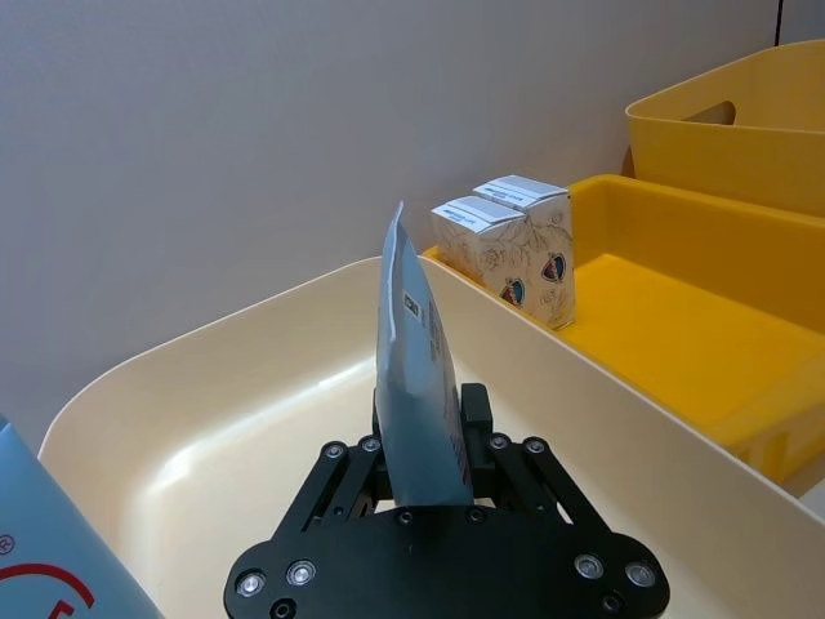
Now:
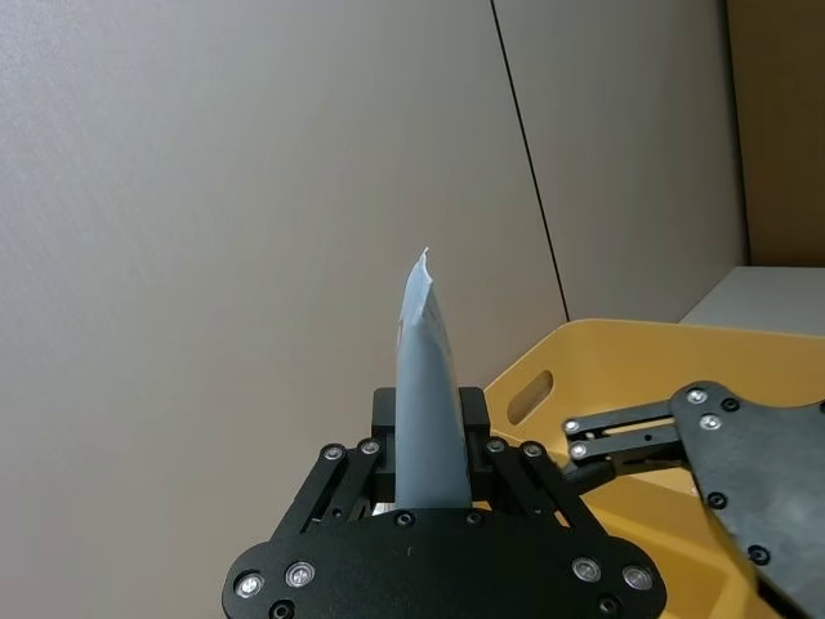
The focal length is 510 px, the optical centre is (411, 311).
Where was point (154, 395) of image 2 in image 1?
out of view
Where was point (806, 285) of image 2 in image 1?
out of view
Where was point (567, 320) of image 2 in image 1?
[775, 45]
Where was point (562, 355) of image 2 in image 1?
[754, 88]
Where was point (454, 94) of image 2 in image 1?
out of view
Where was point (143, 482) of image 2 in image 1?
[270, 60]
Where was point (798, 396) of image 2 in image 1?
out of view
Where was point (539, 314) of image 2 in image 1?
[742, 21]
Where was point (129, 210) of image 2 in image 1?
out of view
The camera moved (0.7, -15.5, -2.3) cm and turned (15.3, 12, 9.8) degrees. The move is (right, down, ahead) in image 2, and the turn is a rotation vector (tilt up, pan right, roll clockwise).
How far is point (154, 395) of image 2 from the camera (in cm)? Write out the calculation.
In image 1: out of view, so can't triangulate
Estimated depth ≈ 31.7 cm
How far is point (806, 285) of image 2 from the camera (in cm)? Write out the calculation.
In image 1: out of view, so can't triangulate
Estimated depth ≈ 71.4 cm
